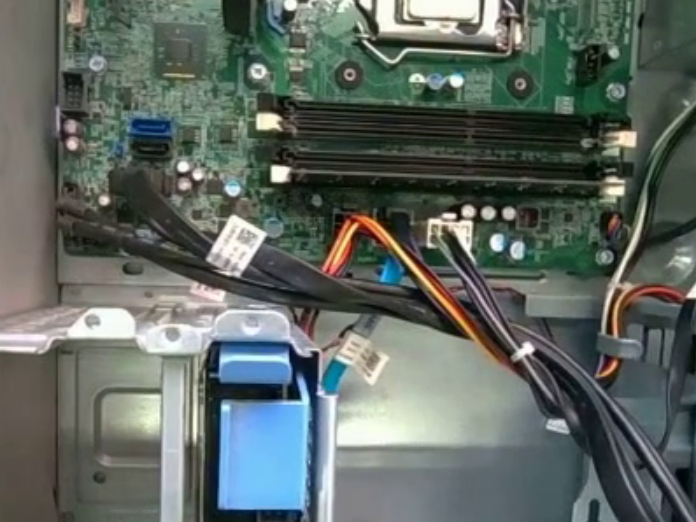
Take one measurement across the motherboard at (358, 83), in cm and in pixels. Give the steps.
Physical size ≈ 24.2 cm
Edges: (60, 80), (628, 87)
Size in the image = √((628 - 60)² + (87 - 80)²) = 568 px
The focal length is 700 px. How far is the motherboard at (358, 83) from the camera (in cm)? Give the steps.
Depth = focal length · physical size / size in the image = 700 · 24.2 / 568 = 29.8 cm
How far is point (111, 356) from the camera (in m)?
0.310
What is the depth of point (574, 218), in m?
0.308
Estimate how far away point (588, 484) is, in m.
0.272
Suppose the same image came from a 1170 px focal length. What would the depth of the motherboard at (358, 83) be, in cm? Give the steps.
Depth = focal length · physical size / size in the image = 1170 · 24.2 / 568 = 49.8 cm
